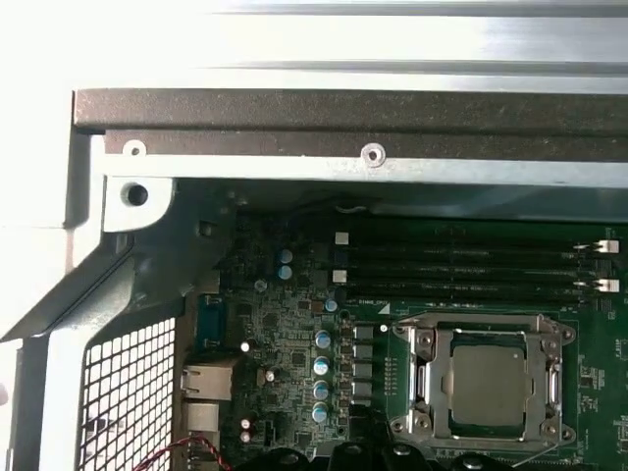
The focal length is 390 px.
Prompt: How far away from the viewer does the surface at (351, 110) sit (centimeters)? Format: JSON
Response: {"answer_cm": 8}

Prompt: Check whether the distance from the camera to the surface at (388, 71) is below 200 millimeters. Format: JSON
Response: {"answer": false}

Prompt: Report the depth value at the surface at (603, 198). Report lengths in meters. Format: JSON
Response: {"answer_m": 0.16}

